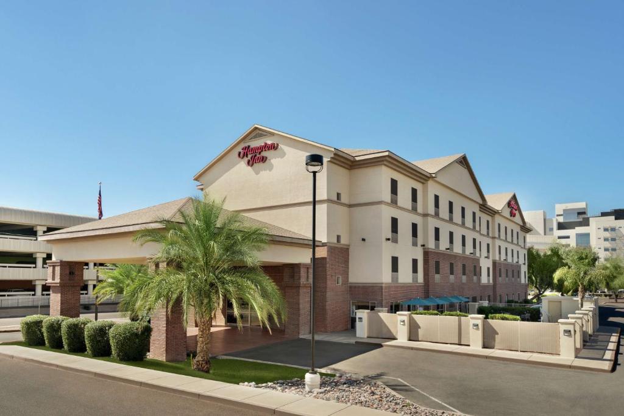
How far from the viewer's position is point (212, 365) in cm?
1888

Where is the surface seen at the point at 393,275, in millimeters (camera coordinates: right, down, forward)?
(5941, 4903, 33469)

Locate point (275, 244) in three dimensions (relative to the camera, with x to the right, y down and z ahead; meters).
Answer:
(-2.03, 2.05, 25.89)

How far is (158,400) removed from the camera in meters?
12.9

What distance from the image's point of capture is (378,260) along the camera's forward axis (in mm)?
32031

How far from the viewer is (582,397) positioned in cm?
1446

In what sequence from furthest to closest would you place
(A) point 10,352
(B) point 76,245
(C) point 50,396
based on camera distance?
(B) point 76,245, (A) point 10,352, (C) point 50,396

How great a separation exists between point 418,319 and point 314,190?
13576mm

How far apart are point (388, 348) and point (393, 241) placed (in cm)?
1084

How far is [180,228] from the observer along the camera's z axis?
18203 millimetres

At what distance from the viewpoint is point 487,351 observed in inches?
871

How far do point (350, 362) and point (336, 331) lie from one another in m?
10.1

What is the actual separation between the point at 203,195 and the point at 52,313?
42.9 feet

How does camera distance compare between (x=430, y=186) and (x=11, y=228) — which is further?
(x=11, y=228)

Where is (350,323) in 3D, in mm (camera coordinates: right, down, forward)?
(2703, 8087, 32250)

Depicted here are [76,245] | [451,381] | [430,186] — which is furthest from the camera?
[430,186]

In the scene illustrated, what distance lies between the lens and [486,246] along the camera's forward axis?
55656 mm

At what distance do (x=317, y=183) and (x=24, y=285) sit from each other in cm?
3911

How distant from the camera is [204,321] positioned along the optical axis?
17.2 meters

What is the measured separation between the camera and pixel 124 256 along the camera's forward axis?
22688 mm

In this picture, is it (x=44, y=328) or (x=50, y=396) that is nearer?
(x=50, y=396)

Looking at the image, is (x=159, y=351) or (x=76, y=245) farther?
(x=76, y=245)

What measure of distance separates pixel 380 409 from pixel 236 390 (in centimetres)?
424
